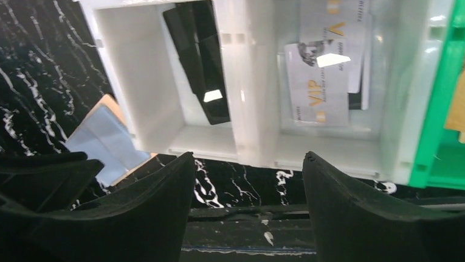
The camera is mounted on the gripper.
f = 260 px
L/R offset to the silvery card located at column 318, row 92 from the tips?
right 6.7 cm

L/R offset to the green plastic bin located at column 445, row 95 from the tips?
right 11.5 cm

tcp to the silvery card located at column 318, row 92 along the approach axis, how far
10.1 cm

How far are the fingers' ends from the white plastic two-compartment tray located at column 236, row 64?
6.8 cm

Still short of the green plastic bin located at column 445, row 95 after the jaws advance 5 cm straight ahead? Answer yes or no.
no

